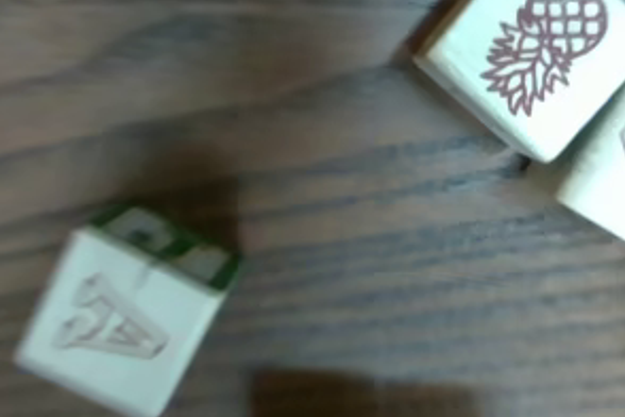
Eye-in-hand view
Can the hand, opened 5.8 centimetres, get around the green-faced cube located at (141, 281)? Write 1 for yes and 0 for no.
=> 1
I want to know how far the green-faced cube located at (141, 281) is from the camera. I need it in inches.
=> approx. 5.1 inches
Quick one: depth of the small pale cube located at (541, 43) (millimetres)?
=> approx. 121 millimetres
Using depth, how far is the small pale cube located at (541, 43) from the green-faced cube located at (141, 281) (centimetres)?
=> approx. 8.4 centimetres
